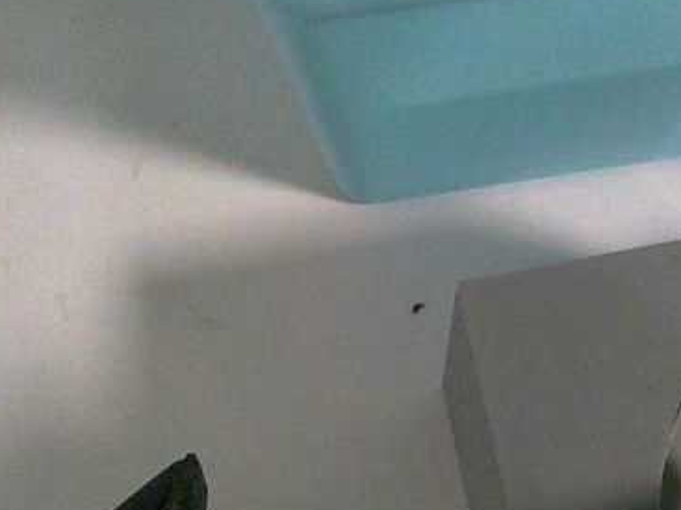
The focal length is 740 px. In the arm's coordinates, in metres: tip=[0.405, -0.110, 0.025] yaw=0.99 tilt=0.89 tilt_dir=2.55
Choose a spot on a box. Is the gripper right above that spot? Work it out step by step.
Box: pixel (488, 17)
Going straight down, the gripper lands at: (489, 466)
Error right in the image ≈ 0.000 m
Error up in the image ≈ 0.068 m
Image right, in the arm's axes = (cos(yaw), sin(yaw)) = (cos(0.99), sin(0.99)) = (0.549, 0.836)
Image up, in the arm's axes = (-sin(yaw), cos(yaw)) = (-0.836, 0.549)
Move = error right × image right + error up × image up = 0.000 × (0.549, 0.836) + 0.068 × (-0.836, 0.549) = (-0.057, 0.037) m
Target = tip + move = (0.405, -0.110) + (-0.057, 0.037) = (0.348, -0.073) m
Length of the move = √((-0.057)² + 0.037²) = 0.068 m
Lined up (within 0.02 m)? 0.068 ≥ 0.02, so no
